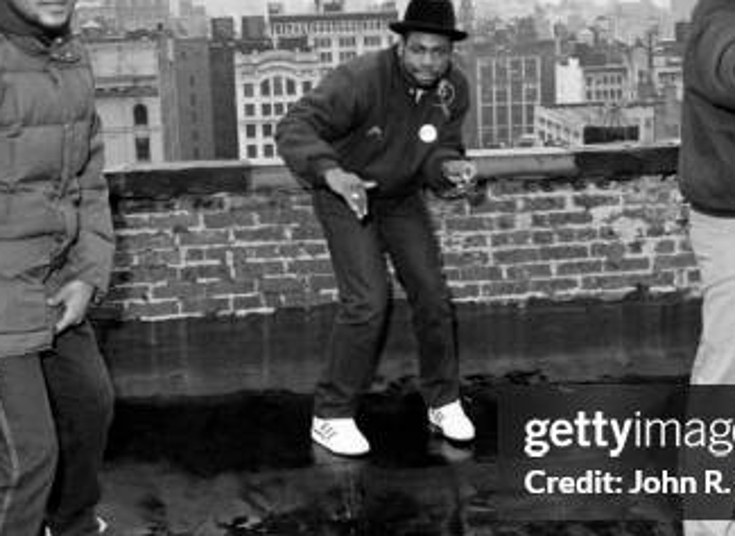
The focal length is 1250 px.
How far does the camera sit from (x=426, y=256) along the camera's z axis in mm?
5188

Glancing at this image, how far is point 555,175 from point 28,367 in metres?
3.56

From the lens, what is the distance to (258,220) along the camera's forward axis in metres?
6.12

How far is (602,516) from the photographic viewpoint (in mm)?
4410

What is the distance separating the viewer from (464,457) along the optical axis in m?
5.04

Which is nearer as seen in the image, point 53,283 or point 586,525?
point 53,283

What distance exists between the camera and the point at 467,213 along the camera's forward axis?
20.6ft

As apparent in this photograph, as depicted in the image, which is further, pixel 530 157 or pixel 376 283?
pixel 530 157

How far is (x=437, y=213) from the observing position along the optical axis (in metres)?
6.26

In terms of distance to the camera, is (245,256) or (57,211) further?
(245,256)

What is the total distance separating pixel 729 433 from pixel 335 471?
1.66 m

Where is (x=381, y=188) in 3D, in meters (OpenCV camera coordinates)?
(0.06, -0.32, 5.09)

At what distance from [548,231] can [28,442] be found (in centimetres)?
366

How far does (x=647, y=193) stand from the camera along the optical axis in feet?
20.8

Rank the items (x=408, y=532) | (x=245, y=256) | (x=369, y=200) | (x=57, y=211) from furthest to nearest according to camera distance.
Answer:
(x=245, y=256) > (x=369, y=200) > (x=408, y=532) > (x=57, y=211)

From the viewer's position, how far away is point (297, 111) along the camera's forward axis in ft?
16.3

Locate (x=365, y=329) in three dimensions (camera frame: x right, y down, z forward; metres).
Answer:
(-0.01, 0.25, 5.06)

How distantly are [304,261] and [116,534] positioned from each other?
2.36m

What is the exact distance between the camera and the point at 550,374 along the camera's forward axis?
6.24 metres

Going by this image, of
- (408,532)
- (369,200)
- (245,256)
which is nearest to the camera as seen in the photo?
(408,532)

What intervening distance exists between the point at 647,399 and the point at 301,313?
1.73 metres

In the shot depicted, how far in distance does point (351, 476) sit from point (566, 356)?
191 cm

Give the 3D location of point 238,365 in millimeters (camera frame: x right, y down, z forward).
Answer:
(-636, 480, 6165)
